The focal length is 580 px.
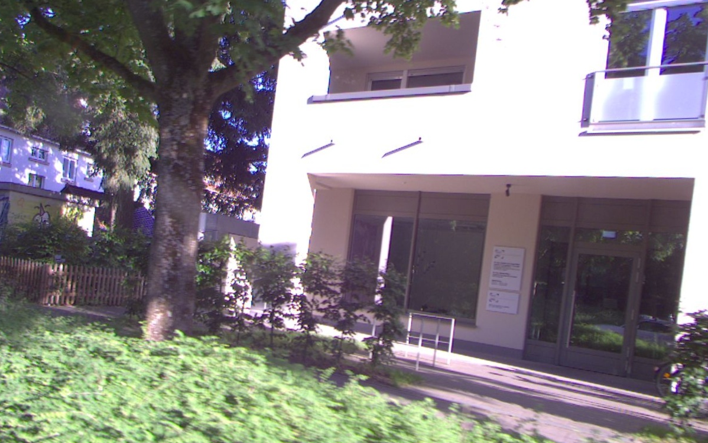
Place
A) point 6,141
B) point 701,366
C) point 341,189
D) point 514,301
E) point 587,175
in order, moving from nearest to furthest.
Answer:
point 701,366, point 587,175, point 514,301, point 341,189, point 6,141

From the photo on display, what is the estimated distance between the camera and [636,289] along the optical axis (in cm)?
1237

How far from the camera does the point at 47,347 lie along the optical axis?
4.47 meters

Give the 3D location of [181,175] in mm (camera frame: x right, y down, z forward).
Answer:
(-1385, -356, 4664)

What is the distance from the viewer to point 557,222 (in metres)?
13.3

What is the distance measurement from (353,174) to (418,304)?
20.3 feet

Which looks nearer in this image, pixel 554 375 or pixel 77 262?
pixel 554 375

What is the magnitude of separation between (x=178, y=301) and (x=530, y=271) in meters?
10.3

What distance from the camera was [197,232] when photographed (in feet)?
15.6

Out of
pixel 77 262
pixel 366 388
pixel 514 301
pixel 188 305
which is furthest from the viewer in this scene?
pixel 514 301

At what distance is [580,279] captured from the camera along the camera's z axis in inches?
509

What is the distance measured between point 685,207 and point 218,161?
1506 centimetres

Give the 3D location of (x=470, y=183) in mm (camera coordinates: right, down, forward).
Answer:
(2519, -780, 13001)

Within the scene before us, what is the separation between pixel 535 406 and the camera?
7.57 metres

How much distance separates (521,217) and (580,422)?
23.5 ft

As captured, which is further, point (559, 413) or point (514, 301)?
point (514, 301)

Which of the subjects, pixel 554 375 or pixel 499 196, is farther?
pixel 499 196

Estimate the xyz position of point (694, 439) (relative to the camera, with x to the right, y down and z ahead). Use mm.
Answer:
(3851, 2383, 6661)

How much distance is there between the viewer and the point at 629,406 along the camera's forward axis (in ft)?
28.0

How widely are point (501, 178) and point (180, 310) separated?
8.59 meters

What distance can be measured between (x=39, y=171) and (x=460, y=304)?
26.0 metres

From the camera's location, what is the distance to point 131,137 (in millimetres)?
17291

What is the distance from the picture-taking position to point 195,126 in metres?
4.79
